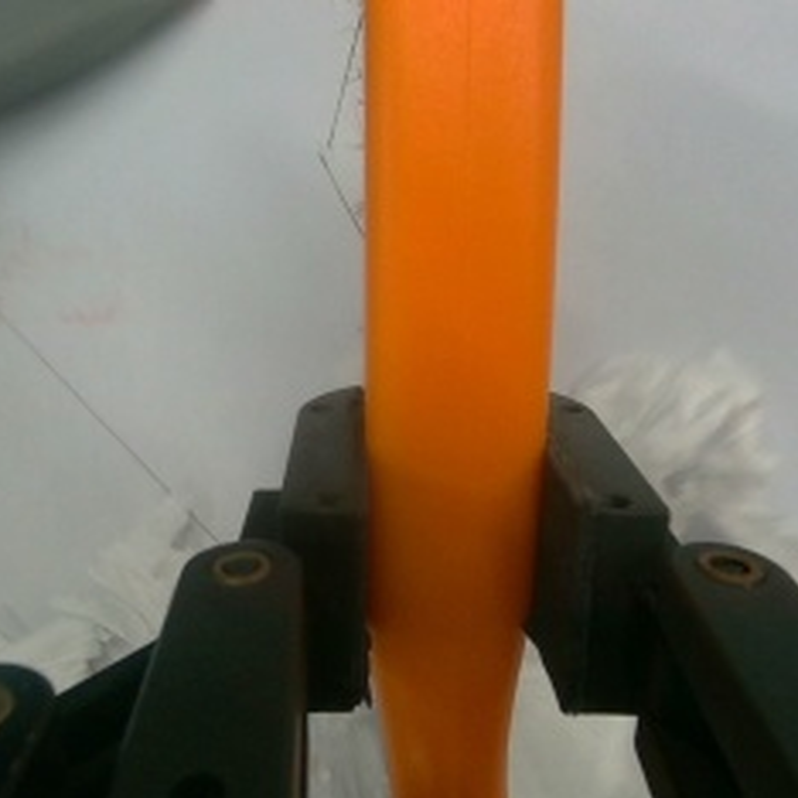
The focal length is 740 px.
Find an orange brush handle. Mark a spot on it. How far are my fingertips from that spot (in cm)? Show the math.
Where the fingertips would meet: pixel (432, 451), depth ≈ 11.2 cm
Orange brush handle: pixel (462, 56), depth ≈ 7.8 cm
Ahead = object depth - fingertip depth = 7.8 - 11.2 = -3.4 cm
Right of the fingertips ≈ 0.0 cm
Down from the fingertips ≈ -4.4 cm
Distance = √(ahead² + right² + down²) = √((-3.4)² + 0.0² + (-4.4)²) = 5.6 cm
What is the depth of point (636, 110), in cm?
21.5
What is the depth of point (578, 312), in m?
0.198
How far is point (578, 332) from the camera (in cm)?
19.6
